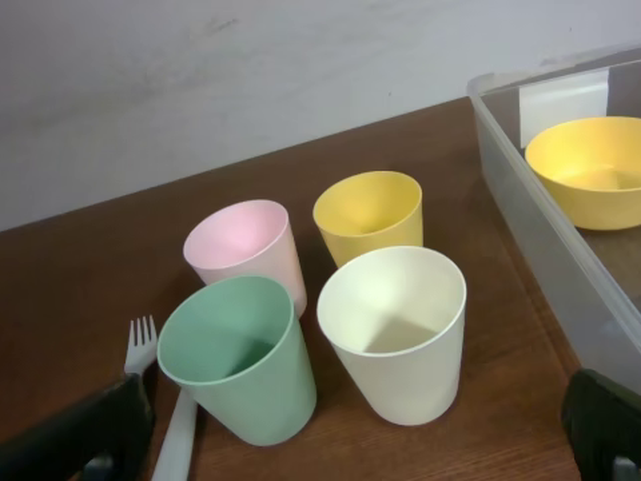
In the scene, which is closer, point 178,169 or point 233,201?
point 233,201

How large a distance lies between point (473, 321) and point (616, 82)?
26.1cm

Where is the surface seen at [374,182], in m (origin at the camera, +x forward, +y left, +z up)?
(0.324, -0.041, 0.043)

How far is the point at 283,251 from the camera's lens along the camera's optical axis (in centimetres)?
30.3

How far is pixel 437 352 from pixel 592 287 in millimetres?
78

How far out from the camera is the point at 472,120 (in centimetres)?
53.8

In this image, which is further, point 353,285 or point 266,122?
point 266,122

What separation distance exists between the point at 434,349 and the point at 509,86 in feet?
0.930

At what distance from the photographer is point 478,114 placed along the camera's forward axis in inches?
13.63

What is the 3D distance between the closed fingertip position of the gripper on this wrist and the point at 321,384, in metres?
0.208

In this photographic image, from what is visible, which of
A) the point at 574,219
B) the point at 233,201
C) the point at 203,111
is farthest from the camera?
the point at 203,111

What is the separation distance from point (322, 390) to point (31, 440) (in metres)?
0.235

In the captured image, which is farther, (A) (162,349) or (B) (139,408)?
(A) (162,349)

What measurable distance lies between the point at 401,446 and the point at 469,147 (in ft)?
1.162

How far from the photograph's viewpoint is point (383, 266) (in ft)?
0.831

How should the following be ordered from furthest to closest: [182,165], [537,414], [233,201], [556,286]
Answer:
[182,165], [233,201], [556,286], [537,414]

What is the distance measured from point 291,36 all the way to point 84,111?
27.4cm

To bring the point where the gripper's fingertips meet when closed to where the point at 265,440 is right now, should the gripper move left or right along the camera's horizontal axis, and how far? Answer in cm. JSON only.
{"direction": "left", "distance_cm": 4.1}

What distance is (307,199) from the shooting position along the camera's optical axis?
0.494 metres

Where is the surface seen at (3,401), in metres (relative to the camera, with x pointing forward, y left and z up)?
(0.371, 0.253, -0.129)

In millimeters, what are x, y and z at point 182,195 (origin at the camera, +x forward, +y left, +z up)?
(588, 179, 58)

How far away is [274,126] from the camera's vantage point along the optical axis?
0.599 metres

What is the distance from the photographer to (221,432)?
0.287m

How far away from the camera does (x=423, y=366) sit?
0.203 m

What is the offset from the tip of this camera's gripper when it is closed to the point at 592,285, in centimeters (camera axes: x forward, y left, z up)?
(9.0, -11.5, 1.4)

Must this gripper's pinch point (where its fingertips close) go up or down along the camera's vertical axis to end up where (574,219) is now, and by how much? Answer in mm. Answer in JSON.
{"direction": "up", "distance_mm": 50}

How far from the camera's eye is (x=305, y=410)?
26.8 centimetres
